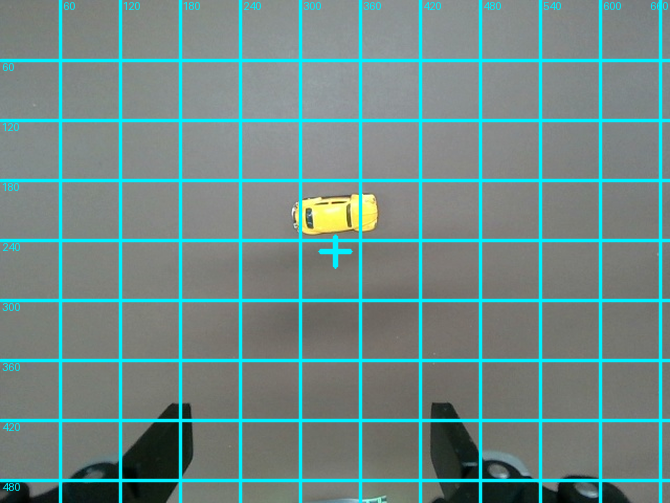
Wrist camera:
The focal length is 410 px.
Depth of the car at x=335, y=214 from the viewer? ~50.5 cm
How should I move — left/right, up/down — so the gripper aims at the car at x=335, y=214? 0.6 cm right and 8.4 cm up
